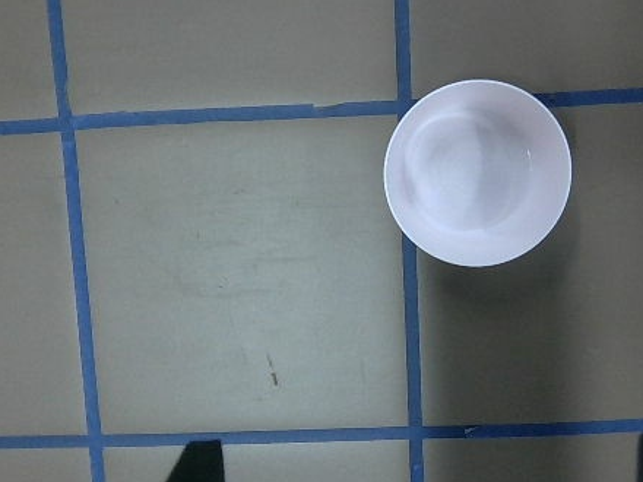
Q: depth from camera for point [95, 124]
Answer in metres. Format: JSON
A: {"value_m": 0.487}
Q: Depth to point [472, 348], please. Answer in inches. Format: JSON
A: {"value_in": 19.1}
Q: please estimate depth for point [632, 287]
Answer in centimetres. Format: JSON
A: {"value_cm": 46.6}
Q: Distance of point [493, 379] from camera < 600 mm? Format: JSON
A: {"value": true}
